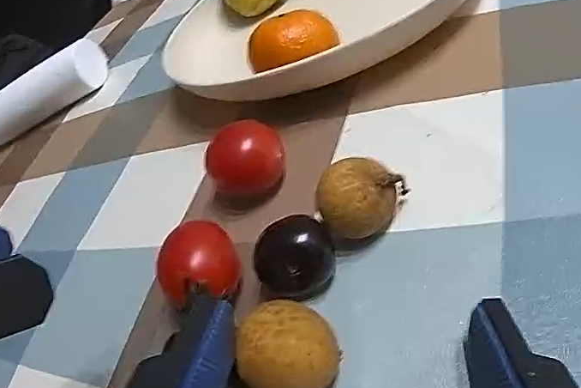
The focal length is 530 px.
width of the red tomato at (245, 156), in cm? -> 3.2 centimeters
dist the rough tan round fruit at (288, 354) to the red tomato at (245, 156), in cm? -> 9.4 centimeters
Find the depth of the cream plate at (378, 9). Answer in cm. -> 28.9 centimeters
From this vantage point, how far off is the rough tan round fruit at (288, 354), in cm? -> 12.8 centimeters
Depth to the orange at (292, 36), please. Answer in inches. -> 9.1 inches
